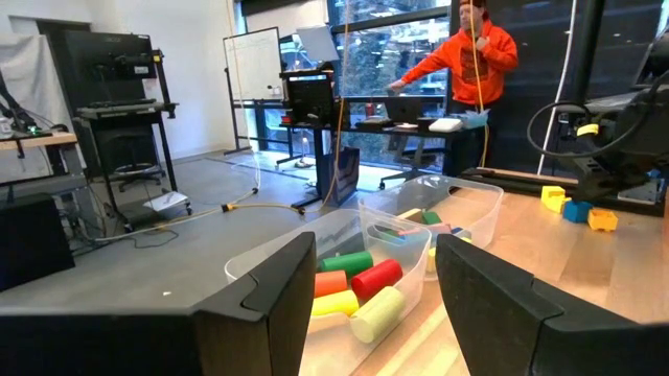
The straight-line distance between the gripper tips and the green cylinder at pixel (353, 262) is 31 centimeters.
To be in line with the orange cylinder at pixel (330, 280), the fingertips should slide 2 centimeters to the left.
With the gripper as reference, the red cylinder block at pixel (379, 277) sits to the right.
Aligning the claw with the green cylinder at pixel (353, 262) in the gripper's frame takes 1 centimeter to the right and 17 centimeters down.
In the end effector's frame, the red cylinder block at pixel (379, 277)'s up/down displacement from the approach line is 17 centimeters down.
